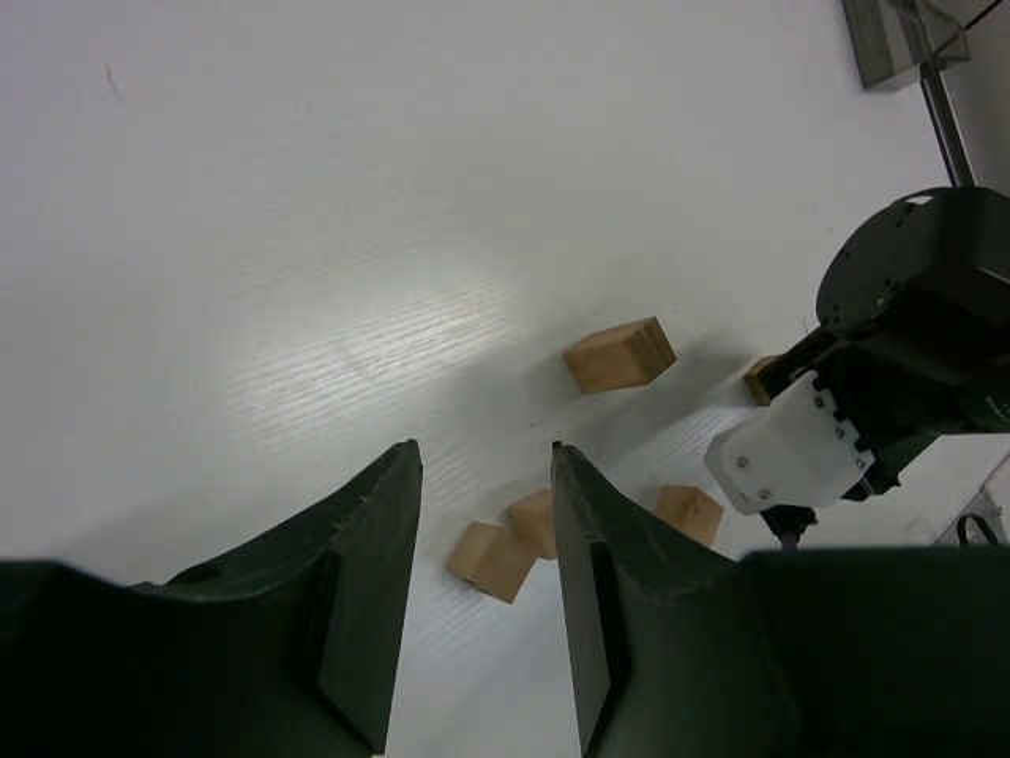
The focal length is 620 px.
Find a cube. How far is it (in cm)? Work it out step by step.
Pixel: (625, 356)
Opposite edges: (610, 328), (629, 387)
Size in pixels = √((629 - 610)² + (387 - 328)²) = 62 px
Real size ≈ 3.7 cm
Distance from the camera = focal length × real size / size in pixels = 620 × 3.7 / 62 = 37.0 cm
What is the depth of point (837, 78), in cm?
58.4
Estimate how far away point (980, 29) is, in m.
0.762
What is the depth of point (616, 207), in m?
0.424
